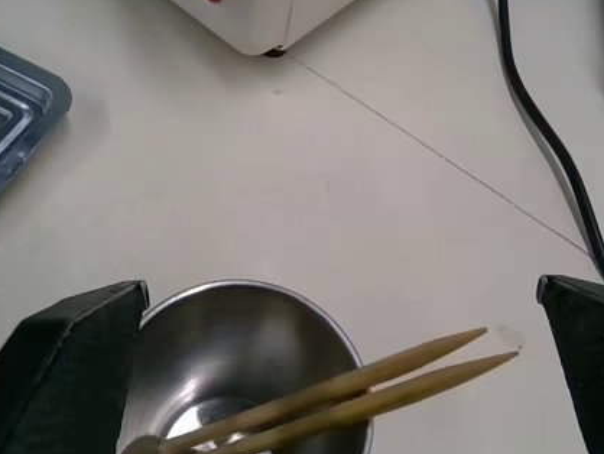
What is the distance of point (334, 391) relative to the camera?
14.8cm

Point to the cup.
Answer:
(236, 352)

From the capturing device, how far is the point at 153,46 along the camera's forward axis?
314 mm

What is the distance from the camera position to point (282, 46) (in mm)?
283

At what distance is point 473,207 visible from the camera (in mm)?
294

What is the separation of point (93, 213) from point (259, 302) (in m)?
0.122

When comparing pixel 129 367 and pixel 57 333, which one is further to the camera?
pixel 129 367

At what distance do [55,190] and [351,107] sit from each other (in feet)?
0.514

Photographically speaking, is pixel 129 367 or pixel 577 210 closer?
pixel 129 367

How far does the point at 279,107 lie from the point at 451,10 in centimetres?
14.6

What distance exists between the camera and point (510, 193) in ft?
0.991

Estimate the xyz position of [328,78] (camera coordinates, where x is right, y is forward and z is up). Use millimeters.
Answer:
(15, 322, 83)

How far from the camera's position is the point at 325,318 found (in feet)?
0.531

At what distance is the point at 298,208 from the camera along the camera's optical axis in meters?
0.276

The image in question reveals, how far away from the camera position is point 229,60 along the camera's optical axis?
1.041 feet

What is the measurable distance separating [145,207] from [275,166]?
67 mm

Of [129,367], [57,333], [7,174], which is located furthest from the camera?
[7,174]

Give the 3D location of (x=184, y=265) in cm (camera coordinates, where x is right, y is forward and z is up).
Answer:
(-5.1, 24.9, -1.7)
